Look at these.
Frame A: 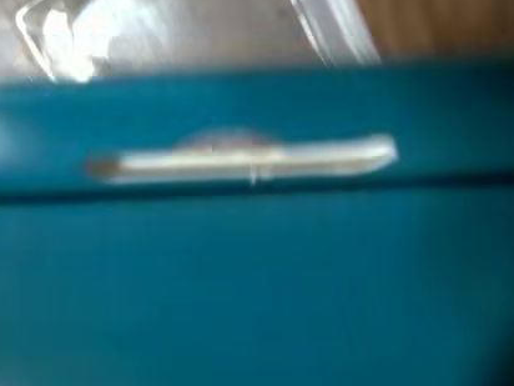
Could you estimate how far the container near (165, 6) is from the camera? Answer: About 24.0 cm.
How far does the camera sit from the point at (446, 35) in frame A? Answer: About 23.6 cm.
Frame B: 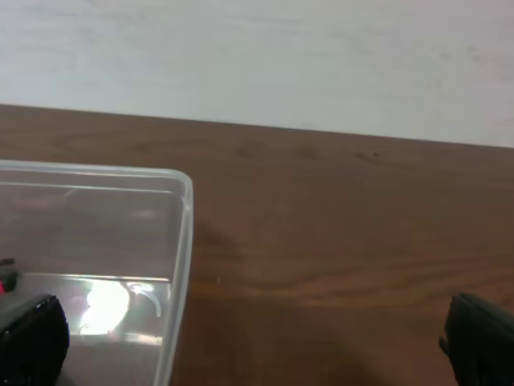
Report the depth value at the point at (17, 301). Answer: About 29.8 cm.
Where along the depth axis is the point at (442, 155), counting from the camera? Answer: About 59.3 cm.
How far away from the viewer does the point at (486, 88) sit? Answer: About 59.2 cm.
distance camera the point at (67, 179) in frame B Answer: About 27.5 cm.
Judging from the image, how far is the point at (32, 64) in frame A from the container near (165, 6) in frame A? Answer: About 9.7 cm.
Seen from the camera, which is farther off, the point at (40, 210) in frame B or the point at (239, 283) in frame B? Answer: The point at (239, 283) in frame B.
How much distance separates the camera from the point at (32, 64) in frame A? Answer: About 25.7 cm.
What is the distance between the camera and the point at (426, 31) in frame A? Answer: About 23.6 cm.
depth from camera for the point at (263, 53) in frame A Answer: About 24.6 cm.
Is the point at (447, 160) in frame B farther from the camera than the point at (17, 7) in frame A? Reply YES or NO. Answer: YES.
